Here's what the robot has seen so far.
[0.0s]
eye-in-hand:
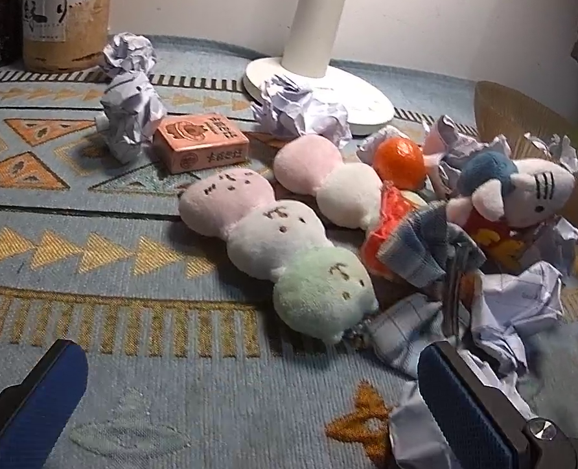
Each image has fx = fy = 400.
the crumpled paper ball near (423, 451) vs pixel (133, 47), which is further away pixel (133, 47)
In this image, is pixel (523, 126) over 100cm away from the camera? No
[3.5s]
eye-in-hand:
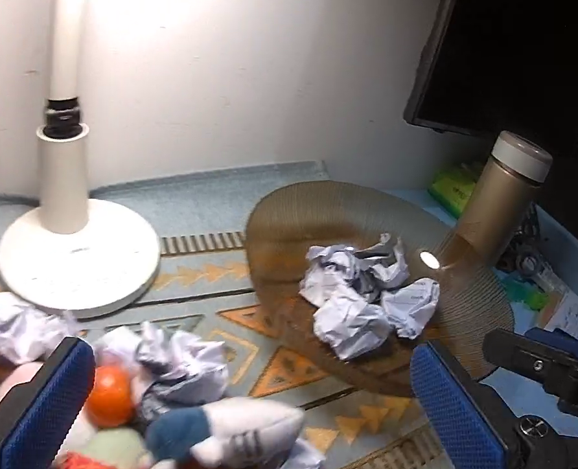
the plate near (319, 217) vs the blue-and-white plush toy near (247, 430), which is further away plate
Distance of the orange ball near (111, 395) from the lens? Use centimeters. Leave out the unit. 20.4
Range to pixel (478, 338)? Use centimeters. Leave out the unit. 34.2
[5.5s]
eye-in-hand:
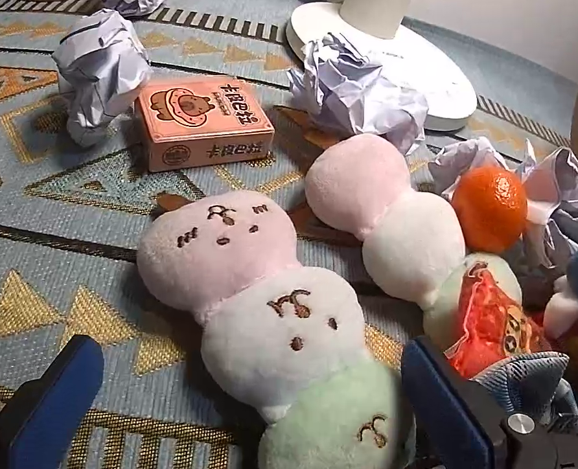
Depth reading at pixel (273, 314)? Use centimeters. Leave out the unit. 10.7
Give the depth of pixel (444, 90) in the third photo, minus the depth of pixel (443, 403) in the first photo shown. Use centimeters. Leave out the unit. 17.0
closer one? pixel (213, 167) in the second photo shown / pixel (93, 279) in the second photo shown pixel (93, 279) in the second photo shown
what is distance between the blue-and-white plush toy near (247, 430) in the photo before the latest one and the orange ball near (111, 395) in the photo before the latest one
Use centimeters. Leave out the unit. 9.0
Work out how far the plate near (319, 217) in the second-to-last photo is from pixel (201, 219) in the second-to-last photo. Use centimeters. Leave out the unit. 13.1
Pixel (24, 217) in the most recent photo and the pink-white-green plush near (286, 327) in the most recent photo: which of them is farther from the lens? pixel (24, 217) in the most recent photo
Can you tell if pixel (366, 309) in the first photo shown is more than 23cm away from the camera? No
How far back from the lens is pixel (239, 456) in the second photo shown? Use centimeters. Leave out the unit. 17.4
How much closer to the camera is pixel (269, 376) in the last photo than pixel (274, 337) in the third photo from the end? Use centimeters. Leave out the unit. 7.7
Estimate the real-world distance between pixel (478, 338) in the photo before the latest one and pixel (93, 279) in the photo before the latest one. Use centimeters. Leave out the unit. 35.4
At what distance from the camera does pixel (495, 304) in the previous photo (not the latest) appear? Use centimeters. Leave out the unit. 35.7
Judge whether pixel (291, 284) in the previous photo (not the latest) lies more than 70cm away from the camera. No
